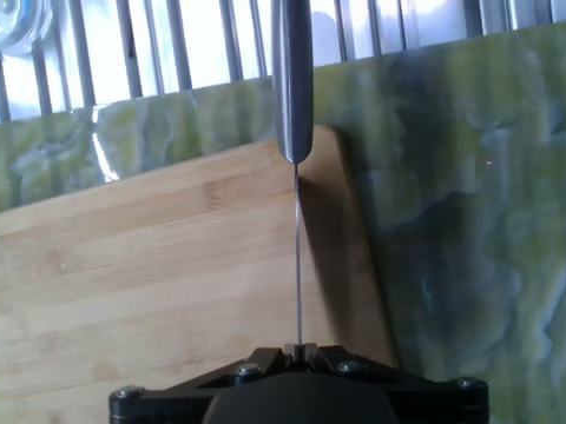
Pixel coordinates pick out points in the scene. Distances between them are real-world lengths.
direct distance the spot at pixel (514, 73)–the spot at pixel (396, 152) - 0.084 m
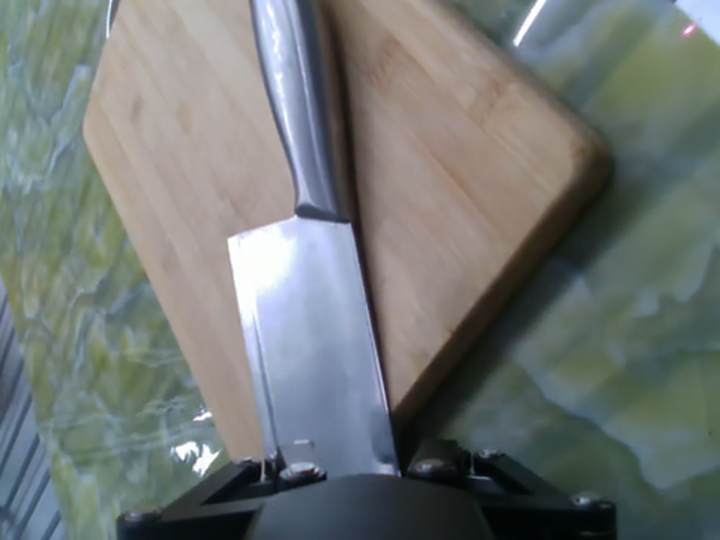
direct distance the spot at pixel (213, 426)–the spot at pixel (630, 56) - 0.298 m
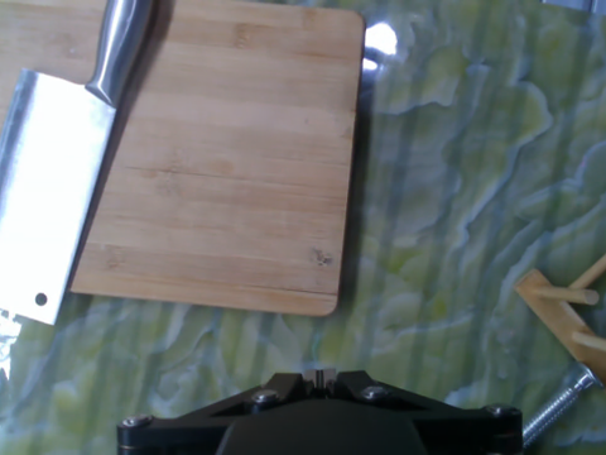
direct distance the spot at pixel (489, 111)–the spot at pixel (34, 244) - 0.367 m
